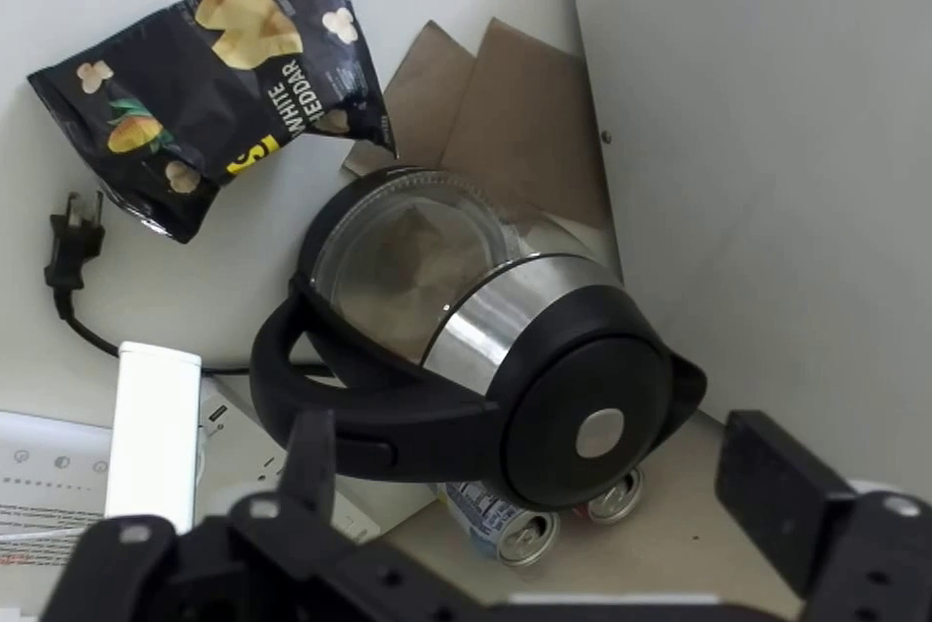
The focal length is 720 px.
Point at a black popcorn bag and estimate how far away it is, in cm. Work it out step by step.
Location: (226, 109)
Edge pixels: (87, 164), (366, 40)
Span in pixels = √((366 − 87)² + (164 − 40)²) = 305 px
Real span ≈ 15.6 cm
Distance = focal length × real span / span in pixels = 720 × 15.6 / 305 = 36.8 cm
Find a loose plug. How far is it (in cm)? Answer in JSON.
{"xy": [74, 241], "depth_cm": 39.6}
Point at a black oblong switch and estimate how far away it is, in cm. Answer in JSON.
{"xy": [366, 454], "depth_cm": 31.5}
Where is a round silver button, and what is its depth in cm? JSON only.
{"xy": [600, 433], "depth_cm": 33.4}
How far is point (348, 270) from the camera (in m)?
0.441
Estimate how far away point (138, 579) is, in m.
0.097
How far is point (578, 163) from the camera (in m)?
0.531
